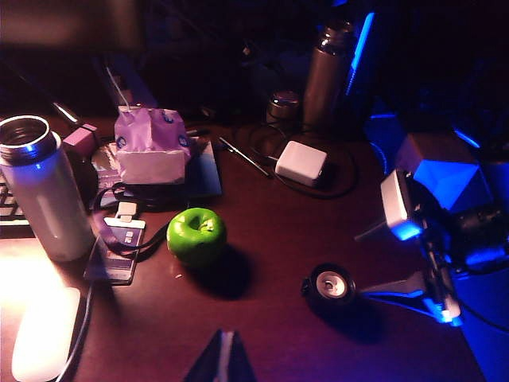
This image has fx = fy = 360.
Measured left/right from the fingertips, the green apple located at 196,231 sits 7.9 centimetres to the left.
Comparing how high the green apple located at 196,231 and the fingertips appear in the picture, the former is higher.
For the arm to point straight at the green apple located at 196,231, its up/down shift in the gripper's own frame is 19.6 centimetres down.
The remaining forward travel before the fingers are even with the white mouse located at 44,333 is 21.8 centimetres.
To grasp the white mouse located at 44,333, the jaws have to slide left.
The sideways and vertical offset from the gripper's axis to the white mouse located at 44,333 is 24.2 centimetres to the left and 26.5 centimetres down.
